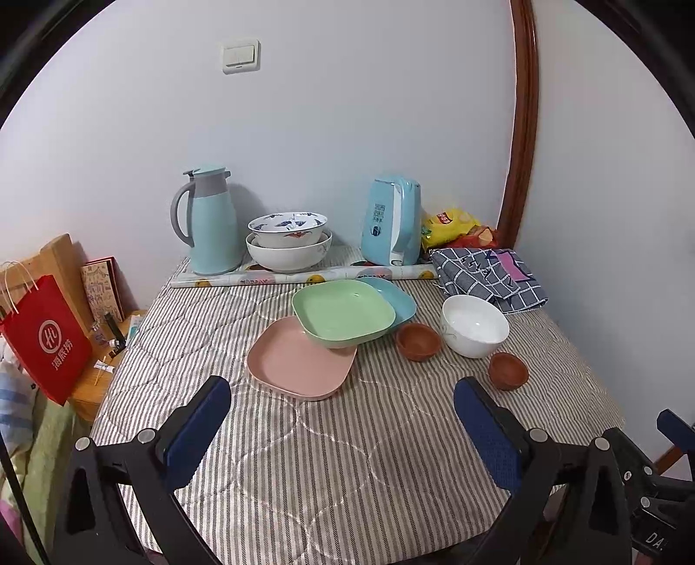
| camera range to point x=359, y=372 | 38 cm |
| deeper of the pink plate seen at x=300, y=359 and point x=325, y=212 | Point x=325, y=212 |
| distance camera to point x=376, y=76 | 49 cm |
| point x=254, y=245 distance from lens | 57 cm |
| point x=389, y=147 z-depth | 60 cm |
